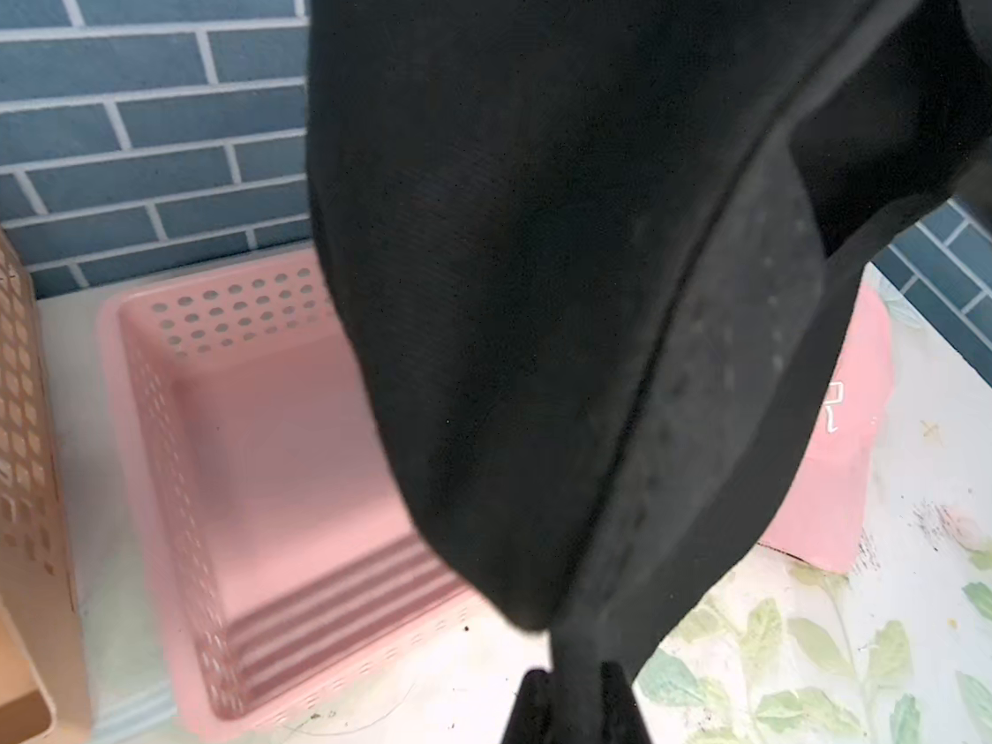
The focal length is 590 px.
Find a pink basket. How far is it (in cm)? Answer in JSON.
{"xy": [296, 581], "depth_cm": 36.9}
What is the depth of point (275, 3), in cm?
39.5
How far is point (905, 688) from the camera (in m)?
0.422
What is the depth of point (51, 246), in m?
0.440
